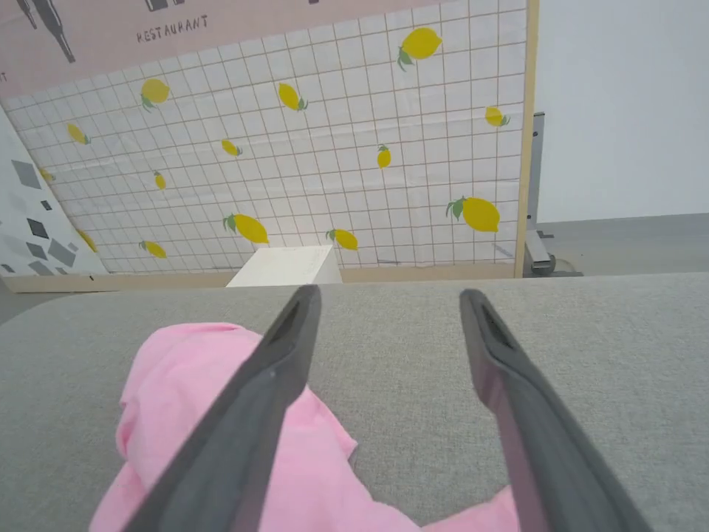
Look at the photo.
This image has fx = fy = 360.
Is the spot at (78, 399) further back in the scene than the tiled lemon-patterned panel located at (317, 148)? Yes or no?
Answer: no
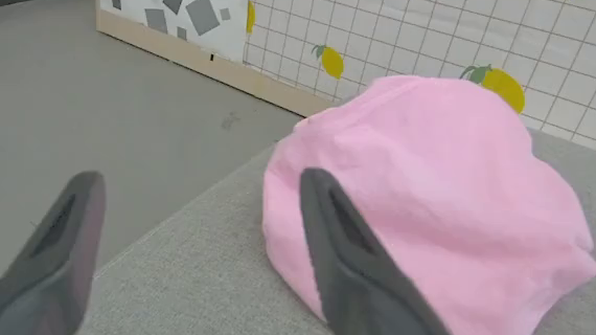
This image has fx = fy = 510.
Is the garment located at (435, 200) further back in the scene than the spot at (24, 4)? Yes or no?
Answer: no
